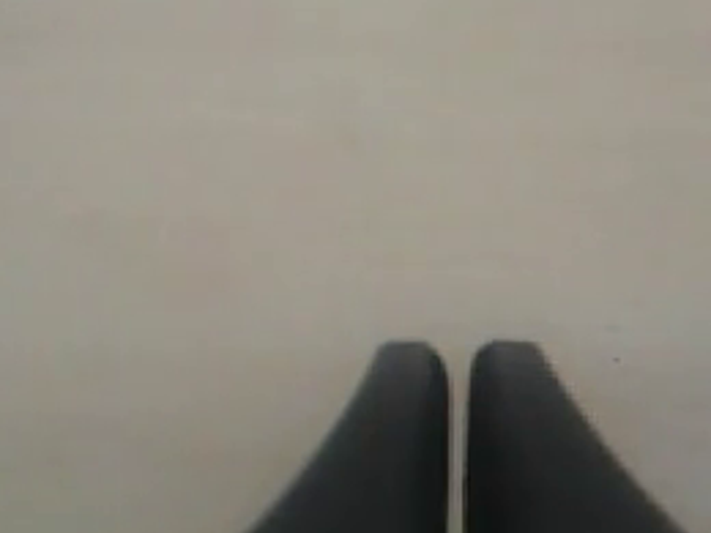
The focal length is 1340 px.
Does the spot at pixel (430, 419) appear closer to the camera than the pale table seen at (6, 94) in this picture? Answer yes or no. Yes
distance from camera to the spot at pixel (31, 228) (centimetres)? 41.8 cm
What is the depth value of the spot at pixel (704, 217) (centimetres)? 44.6 cm
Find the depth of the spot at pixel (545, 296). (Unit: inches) 16.1 in
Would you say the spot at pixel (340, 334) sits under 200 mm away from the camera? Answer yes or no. No
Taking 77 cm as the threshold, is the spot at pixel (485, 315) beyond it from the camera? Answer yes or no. No
